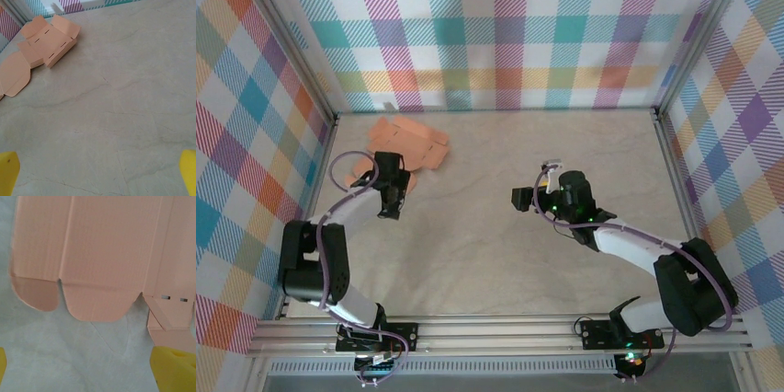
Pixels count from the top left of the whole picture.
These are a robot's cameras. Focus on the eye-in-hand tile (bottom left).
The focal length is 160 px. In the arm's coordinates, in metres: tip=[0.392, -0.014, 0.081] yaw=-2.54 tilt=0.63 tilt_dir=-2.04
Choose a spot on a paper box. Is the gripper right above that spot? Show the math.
Paper box: pixel (103, 257)
Spot straight below the gripper: (41, 324)
Error right in the image ≈ 0.067 m
Error up in the image ≈ 0.059 m
Image right, in the arm's axes = (cos(yaw), sin(yaw)) = (cos(-2.54), sin(-2.54)) = (-0.824, -0.566)
Image up, in the arm's axes = (-sin(yaw), cos(yaw)) = (0.566, -0.824)
Move = error right · image right + error up · image up = 0.067 · (-0.824, -0.566) + 0.059 · (0.566, -0.824) = (-0.022, -0.087) m
Target = tip + move = (0.392, -0.014) + (-0.022, -0.087) = (0.370, -0.101) m
Distance to move = √((-0.022)² + (-0.087)²) = 0.090 m
Lined up (within 0.02 m)? 0.090 ≥ 0.02, so no
